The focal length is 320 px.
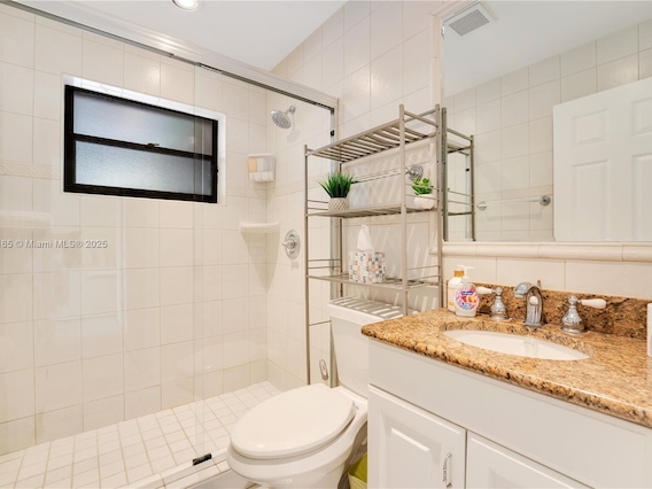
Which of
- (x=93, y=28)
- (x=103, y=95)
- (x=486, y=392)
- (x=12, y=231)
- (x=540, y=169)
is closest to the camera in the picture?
(x=486, y=392)

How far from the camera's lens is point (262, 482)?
954 mm

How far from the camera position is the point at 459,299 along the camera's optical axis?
42.1 inches

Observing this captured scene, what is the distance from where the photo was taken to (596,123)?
36.4 inches

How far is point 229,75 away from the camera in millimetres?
1596

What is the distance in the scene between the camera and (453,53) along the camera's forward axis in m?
1.25

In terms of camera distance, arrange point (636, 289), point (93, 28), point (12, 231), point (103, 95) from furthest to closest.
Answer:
point (103, 95) → point (12, 231) → point (93, 28) → point (636, 289)

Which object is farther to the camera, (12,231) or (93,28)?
(12,231)

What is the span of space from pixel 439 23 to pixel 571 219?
93 centimetres

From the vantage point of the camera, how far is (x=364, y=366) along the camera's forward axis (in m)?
1.28

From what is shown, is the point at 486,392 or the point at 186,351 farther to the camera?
the point at 186,351

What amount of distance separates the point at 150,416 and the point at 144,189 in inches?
51.8

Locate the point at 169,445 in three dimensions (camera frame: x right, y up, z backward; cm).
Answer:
(-81, -104, -163)

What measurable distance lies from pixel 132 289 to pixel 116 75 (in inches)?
46.4

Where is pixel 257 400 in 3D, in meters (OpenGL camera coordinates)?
(-0.44, -1.01, -2.05)

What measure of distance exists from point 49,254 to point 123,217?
1.21 feet

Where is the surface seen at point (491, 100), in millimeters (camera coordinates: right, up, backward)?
(609, 529, -1157)

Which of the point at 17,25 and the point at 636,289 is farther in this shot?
the point at 17,25

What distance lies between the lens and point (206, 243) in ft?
6.39

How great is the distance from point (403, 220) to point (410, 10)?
98 cm

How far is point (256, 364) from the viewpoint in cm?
215

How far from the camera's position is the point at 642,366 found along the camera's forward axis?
2.13 ft

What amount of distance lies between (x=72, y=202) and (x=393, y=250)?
1624mm
